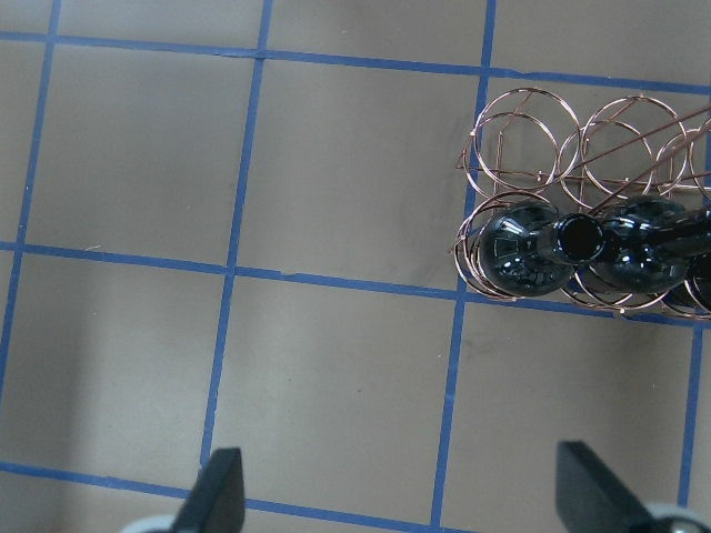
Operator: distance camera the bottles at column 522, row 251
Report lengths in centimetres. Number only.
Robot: 35.1
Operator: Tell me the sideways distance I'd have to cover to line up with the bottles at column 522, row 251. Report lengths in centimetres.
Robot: right by 10.0
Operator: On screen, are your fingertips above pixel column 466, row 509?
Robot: yes
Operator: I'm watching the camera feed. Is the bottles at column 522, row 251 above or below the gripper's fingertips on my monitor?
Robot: above
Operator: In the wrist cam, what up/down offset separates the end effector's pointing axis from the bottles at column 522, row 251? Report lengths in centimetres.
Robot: up by 4.6
